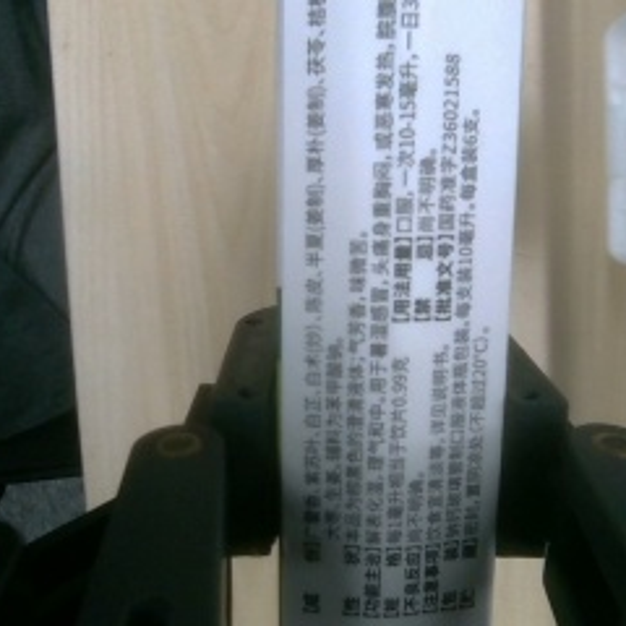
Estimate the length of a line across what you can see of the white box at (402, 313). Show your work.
Real size ≈ 2.9 cm
Opposite edges: (283, 313), (509, 313)
Apparent size = 509 - 283 = 226 px
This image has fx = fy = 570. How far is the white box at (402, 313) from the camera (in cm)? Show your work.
Distance = focal length · real size / apparent size = 570 · 2.9 / 226 = 7.3 cm
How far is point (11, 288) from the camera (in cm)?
30.8
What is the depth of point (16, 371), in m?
0.324
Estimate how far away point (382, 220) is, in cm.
6.7
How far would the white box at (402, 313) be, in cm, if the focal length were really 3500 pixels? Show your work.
Distance = focal length · real size / apparent size = 3500 · 2.9 / 226 = 44.9 cm
